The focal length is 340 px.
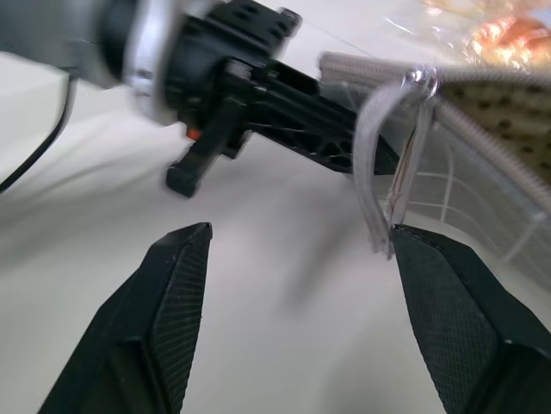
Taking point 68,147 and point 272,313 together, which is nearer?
point 272,313

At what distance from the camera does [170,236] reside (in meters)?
0.083

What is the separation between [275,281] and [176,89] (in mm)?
110

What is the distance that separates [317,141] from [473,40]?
0.996 ft

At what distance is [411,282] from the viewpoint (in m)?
0.086

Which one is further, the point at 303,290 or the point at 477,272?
the point at 303,290

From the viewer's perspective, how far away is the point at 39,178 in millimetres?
234

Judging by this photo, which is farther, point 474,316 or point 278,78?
point 278,78

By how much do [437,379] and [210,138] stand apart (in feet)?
0.364

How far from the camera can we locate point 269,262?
0.642 feet

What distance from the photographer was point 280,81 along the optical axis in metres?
0.152

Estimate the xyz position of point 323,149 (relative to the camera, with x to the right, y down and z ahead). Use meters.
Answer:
(0.025, -0.027, 0.163)

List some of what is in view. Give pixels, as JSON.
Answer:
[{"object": "clear pull cord", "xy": [388, 164]}]

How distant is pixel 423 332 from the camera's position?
0.259ft

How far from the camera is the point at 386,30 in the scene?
0.418 m

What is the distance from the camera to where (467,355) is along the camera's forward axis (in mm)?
63

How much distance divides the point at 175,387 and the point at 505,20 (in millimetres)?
454

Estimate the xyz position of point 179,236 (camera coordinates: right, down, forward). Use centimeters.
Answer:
(-2.2, 0.7, 8.3)
